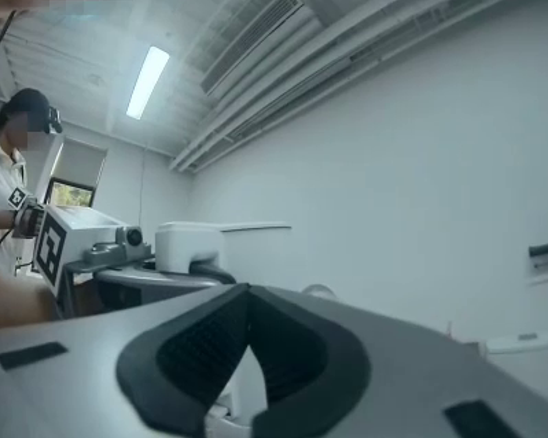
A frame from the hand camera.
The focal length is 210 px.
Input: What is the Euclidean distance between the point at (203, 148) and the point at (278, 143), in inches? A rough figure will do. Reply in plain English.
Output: The point at (203, 148) and the point at (278, 143) sit about 45 inches from each other.
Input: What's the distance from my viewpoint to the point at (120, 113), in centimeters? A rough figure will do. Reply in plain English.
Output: From the viewpoint of this photo, the point at (120, 113) is 212 centimeters away.
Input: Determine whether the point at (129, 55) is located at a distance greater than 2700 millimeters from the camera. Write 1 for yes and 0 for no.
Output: 0
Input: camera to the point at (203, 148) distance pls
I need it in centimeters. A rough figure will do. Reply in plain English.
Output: From the lens, the point at (203, 148) is about 256 centimeters away.
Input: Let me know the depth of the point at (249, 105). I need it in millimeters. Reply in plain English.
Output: The point at (249, 105) lies at roughly 1835 millimeters from the camera.
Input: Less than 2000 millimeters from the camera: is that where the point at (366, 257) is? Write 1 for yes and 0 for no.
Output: 1
